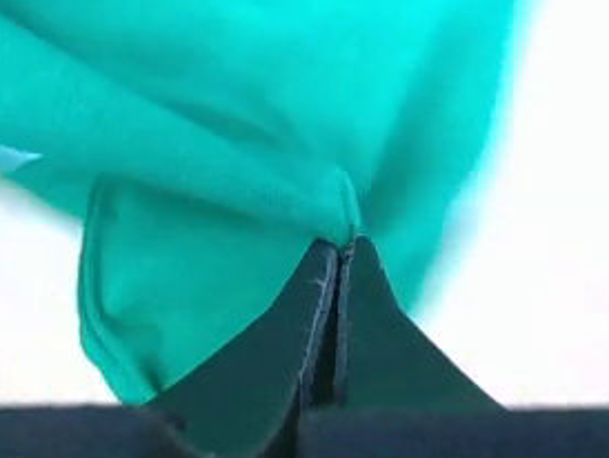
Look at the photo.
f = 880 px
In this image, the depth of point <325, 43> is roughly 0.266 m.
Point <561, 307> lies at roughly 0.303 m from the camera.
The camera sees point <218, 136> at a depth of 0.270 m.
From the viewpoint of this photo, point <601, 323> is 0.307 m away.
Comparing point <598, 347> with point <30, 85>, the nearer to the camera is point <30, 85>.
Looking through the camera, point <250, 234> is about 0.275 m away.
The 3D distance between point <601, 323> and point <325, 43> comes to 0.140 m.
